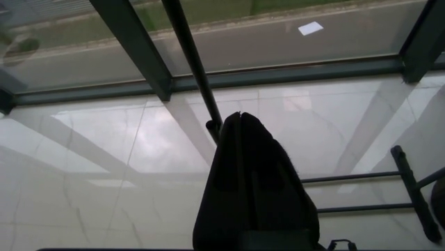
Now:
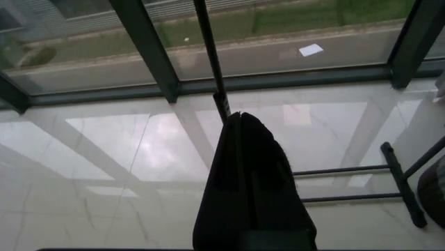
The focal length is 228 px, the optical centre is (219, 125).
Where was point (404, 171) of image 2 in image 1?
[418, 179]
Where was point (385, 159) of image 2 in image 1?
[396, 165]
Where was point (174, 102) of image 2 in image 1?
[168, 100]
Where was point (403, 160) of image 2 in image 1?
[415, 166]
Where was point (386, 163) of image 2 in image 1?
[397, 169]
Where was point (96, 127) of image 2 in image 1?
[86, 129]
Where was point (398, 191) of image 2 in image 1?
[409, 201]
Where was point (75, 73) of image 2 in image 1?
[58, 70]
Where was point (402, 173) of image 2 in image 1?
[416, 182]
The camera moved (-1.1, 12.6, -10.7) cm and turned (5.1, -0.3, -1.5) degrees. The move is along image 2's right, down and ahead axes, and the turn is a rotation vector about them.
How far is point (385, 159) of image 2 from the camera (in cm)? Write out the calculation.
Match in image 1: (396, 165)
Lens distortion: small
With the camera's turn undone = (396, 165) rotated by (-5.1, 0.3, 1.5) degrees = (400, 191)
Parallax in y = 191 - 159 = 32 px
Pixels from centre = 191 - 125 = 66 px
Depth = (focal length * move down - pixels from centre * move ahead) / parallax = (228 * 12.6 - 66 * (-10.7)) / 32 = (2872.8 - (-706.2)) / 32 = 3579 / 32 = 111.8 cm
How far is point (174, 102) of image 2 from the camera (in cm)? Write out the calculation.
Match in image 1: (168, 100)
Lens distortion: small
With the camera's turn undone = (168, 100) rotated by (-5.1, 0.3, 1.5) degrees = (170, 119)
Parallax in y = 119 - 102 = 17 px
Pixels from centre = 119 - 125 = -6 px
Depth = (focal length * move down - pixels from centre * move ahead) / parallax = (228 * 12.6 - (-6) * (-10.7)) / 17 = (2872.8 - 64.2) / 17 = 2808.6 / 17 = 165.2 cm
